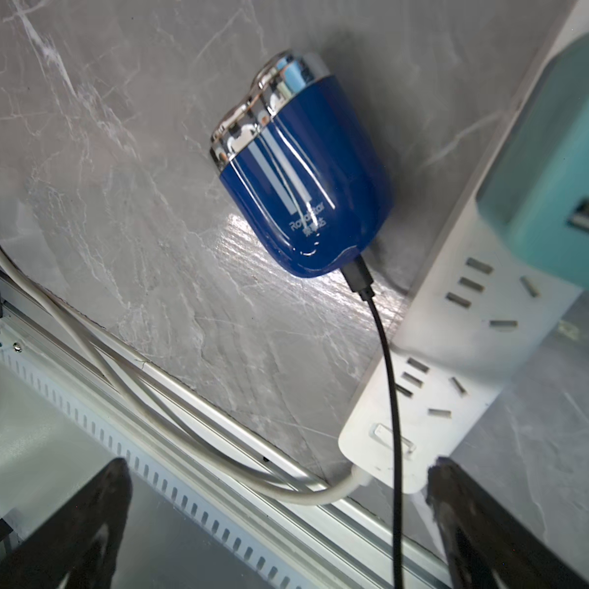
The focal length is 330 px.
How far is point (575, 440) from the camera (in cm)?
13.5
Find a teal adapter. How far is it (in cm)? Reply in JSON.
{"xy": [585, 152], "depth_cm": 5.2}
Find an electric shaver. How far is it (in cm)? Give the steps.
Pixel: (304, 178)
Edges: (239, 207), (361, 127)
Size in the image = sqrt((361 - 239)^2 + (207 - 127)^2) = 146 px
Actual size: about 5.2 cm
Depth = focal length * actual size / size in the image = 330 * 5.2 / 146 = 11.8 cm
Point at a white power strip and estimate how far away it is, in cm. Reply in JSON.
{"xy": [447, 357], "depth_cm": 12.1}
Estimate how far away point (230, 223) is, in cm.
17.3
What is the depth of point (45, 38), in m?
0.19
